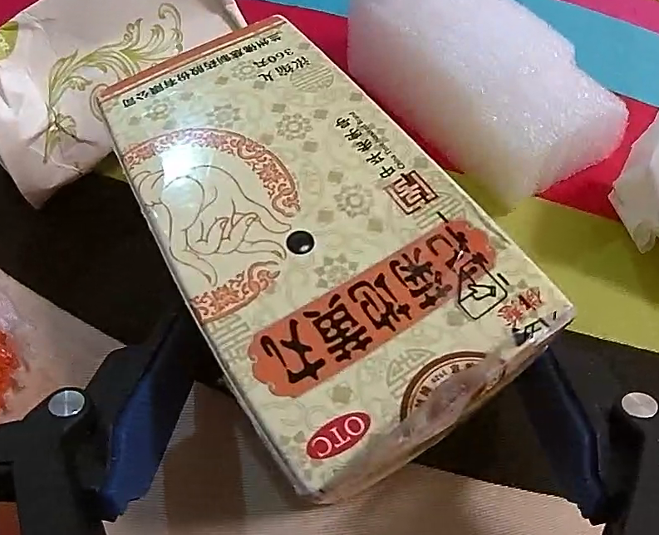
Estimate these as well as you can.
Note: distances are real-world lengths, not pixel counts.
dist pixel (43, 380) to pixel (498, 352) = 11.2 cm
range to pixel (43, 380) = 12.0 cm
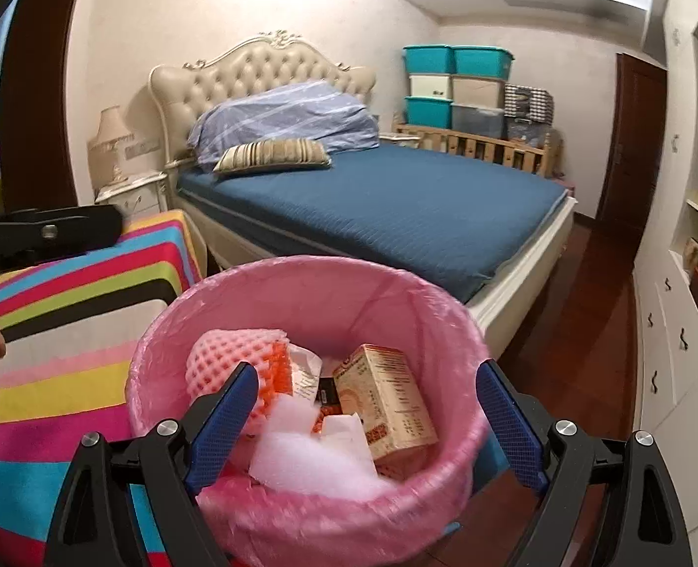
dist pixel (591, 210) to pixel (525, 119) = 139.5 cm
range to pixel (407, 545) = 9.3 cm
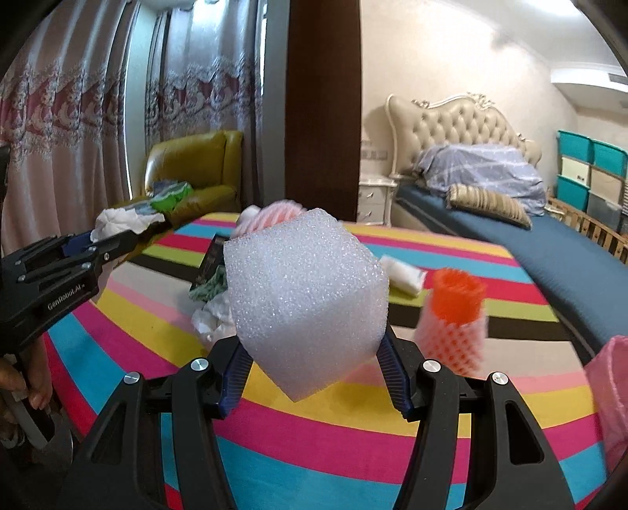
dist pixel (444, 179) to pixel (126, 323) = 179.3 cm
range to pixel (233, 255) = 8.8 cm
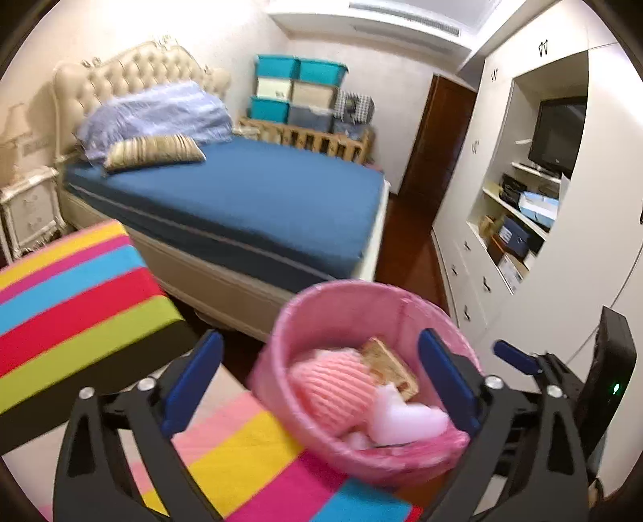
dist pixel (498, 307) to pixel (451, 132) = 290.9 cm
range to pixel (297, 372) = 21.1 cm
